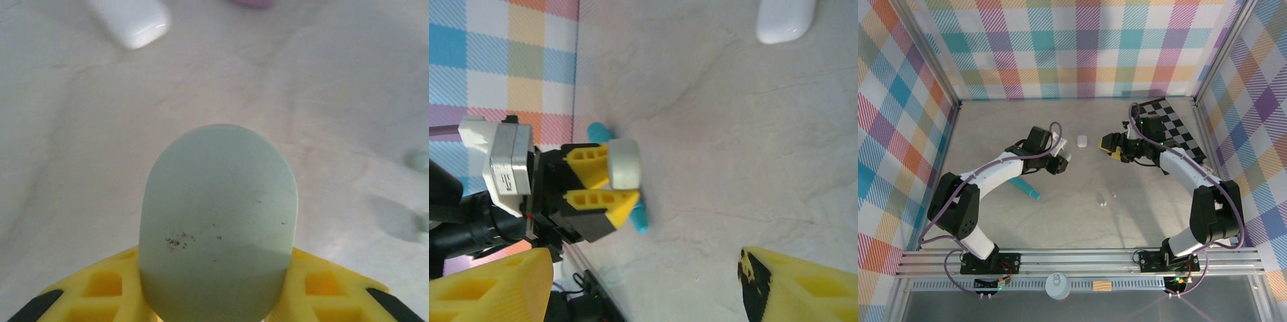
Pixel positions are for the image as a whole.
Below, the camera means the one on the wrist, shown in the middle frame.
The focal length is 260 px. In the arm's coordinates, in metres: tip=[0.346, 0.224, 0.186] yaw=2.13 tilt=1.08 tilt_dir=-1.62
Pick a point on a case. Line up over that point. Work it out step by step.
Case: at (623, 162)
Spot straight below the gripper: (848, 218)
Gap right in the image ~ -0.113 m
Gap up in the image ~ 0.044 m
Image right, in the arm's axes = (cos(yaw), sin(yaw)) = (cos(2.13), sin(2.13)) = (-0.531, 0.848)
Image up, in the arm's axes = (-sin(yaw), cos(yaw)) = (-0.848, -0.531)
Move = gap right * image right + gap up * image up = -0.113 * (-0.531, 0.848) + 0.044 * (-0.848, -0.531) = (0.023, -0.119) m
Target = tip + move = (0.346, 0.224) + (0.023, -0.119) = (0.369, 0.105) m
Distance to move = sqrt(0.023**2 + (-0.119)**2) = 0.121 m
Lined up before moving (within 0.02 m)? 0.121 >= 0.02, so no
